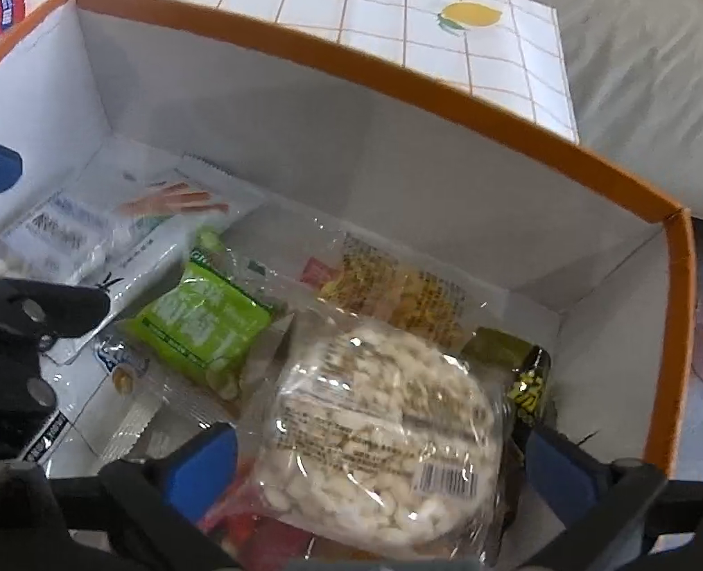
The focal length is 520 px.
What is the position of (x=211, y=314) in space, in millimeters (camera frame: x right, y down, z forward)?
(-55, 11, 201)

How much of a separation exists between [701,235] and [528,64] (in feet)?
1.859

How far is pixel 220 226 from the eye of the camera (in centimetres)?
24.7

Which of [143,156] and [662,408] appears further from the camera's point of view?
[143,156]

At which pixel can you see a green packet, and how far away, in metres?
(198, 321), 0.199 metres

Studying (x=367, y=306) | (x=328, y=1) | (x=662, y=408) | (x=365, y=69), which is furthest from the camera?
(x=328, y=1)

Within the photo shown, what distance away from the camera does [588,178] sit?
18.4cm

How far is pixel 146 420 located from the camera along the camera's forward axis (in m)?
0.195

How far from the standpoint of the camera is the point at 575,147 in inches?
6.92

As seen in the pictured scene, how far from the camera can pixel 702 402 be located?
729mm

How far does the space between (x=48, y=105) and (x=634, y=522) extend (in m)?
0.277

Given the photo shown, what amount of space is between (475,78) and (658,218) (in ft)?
0.693

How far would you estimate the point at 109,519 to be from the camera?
0.076 metres

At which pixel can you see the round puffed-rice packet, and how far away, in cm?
(385, 432), 12.9 cm

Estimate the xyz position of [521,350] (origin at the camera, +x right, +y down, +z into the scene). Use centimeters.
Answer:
(6.8, 2.6, 20.2)

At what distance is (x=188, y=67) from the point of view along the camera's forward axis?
211 millimetres

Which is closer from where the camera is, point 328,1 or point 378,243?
point 378,243

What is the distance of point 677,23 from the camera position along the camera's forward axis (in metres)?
0.478

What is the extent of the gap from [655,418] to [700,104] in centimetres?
55.4
